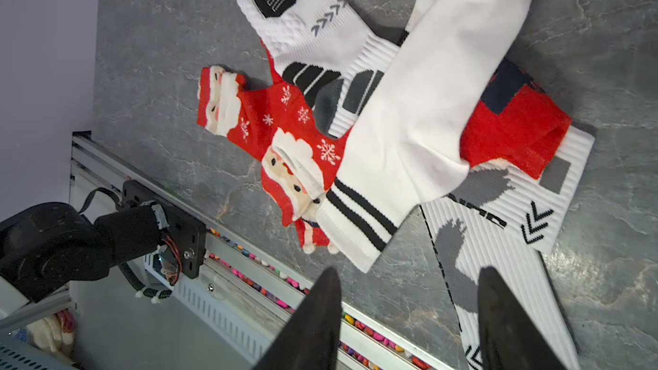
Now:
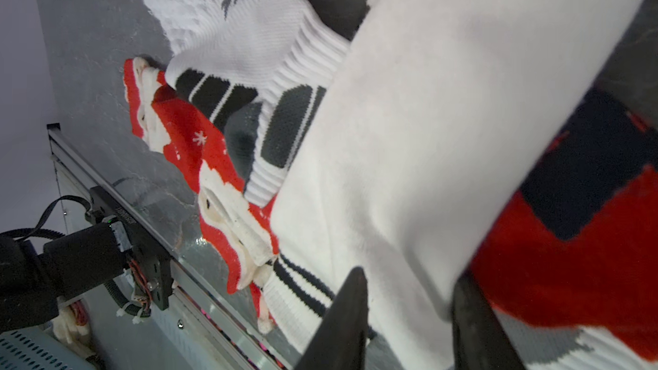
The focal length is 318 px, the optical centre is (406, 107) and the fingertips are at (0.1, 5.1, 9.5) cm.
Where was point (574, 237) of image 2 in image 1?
[500, 113]
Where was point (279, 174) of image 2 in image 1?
[353, 117]
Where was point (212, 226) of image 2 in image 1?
[273, 179]
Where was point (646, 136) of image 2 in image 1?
[525, 75]
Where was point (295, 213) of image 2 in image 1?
[362, 137]
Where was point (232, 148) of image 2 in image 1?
[319, 107]
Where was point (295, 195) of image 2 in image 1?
[363, 127]
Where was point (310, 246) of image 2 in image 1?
[369, 155]
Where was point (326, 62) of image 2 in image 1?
[384, 57]
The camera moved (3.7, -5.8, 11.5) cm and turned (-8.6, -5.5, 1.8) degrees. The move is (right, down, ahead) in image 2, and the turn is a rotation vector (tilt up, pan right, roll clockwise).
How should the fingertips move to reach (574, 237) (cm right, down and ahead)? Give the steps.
In image 1: (500, 113)
Lens distortion: small
Without the rotation = (500, 113) rotated by (8.6, 5.5, -1.8) degrees = (535, 61)
Disparity in y = 61 - 237 = -176 px
Pixels from centre = 61 - 107 = -46 px
Depth = (focal length * move down - pixels from centre * move ahead) / disparity = (318 * (-5.8) - (-46) * 11.5) / (-176) = (-1844.4 - (-529)) / (-176) = -1315.4 / (-176) = 7.5 cm
Right of the camera ~ 3.9 cm
Down from the camera ~ 2.8 cm
Offset = (right, down, depth) - fingertips = (3.9, 2.8, 7.5) - (0.1, 5.1, 9.5) = (3.8, -2.3, -2.0) cm
Would closing now pinch that exact spot? no
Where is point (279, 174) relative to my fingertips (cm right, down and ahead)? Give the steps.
In image 1: (353, 117)
Lens distortion: small
Without the rotation = (353, 117) rotated by (8.6, 5.5, -1.8) degrees = (383, 70)
Disparity in x = 383 - 279 = 104 px
Pixels from centre = 383 - 406 = -23 px
Depth = (focal length * move right - pixels from centre * move ahead) / disparity = (318 * 3.7 - (-23) * 11.5) / 104 = (1176.6 - (-264.5)) / 104 = 1441.1 / 104 = 13.9 cm
Right of the camera ~ -5.5 cm
Down from the camera ~ 2.7 cm
Offset = (right, down, depth) - fingertips = (-5.5, 2.7, 13.9) - (0.1, 5.1, 9.5) = (-5.6, -2.4, 4.4) cm
Would closing now pinch that exact spot? no
